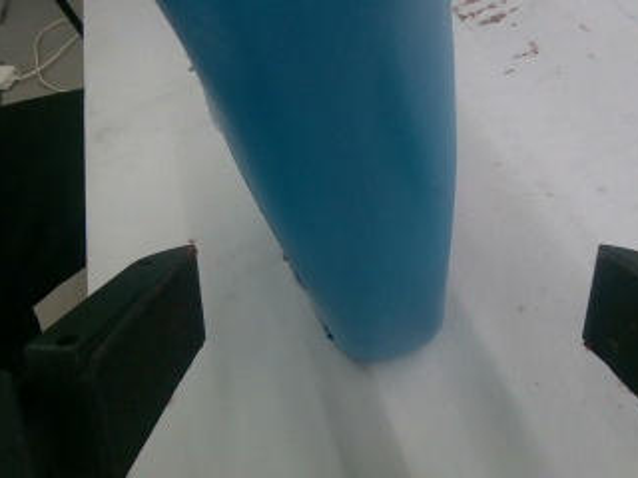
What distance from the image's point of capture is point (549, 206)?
0.159 metres

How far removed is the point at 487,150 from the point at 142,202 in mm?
162

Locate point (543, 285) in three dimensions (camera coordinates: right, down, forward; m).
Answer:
(0.078, 0.016, 0.145)

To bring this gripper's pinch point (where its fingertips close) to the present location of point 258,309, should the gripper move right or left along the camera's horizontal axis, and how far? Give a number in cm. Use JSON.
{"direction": "left", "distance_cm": 4.1}

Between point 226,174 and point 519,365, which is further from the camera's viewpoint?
point 226,174

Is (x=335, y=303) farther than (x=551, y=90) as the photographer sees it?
No

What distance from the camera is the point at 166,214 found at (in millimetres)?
209

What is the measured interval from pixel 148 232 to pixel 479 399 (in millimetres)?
158

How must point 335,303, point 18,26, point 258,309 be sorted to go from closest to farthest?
1. point 335,303
2. point 258,309
3. point 18,26

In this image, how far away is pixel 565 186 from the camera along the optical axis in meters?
0.161

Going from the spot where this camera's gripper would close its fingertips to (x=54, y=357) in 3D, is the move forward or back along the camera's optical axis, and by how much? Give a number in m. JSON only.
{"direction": "back", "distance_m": 0.051}

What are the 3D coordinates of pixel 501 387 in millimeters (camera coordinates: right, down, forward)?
(58, 47, 133)

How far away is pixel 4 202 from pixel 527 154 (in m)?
0.459

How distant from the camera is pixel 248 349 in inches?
6.44

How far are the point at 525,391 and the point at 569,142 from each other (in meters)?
0.104

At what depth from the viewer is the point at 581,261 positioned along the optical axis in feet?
0.476

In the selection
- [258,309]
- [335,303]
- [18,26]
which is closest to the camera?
[335,303]

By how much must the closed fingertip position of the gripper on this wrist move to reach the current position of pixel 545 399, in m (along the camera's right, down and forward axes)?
(0.051, 0.043, 0.016)

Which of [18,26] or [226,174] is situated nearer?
[226,174]

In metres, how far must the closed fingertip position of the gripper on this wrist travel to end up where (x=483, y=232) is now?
0.067

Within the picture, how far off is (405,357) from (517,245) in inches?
2.30

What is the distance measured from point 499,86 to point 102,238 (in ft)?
0.651

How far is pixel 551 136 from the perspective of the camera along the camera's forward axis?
17.4 cm

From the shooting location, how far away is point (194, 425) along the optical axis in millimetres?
155

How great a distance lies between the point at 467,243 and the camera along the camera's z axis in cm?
16.0

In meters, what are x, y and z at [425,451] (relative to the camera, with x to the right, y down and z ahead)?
(0.033, 0.065, 0.130)

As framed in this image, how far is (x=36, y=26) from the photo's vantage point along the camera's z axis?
1636mm
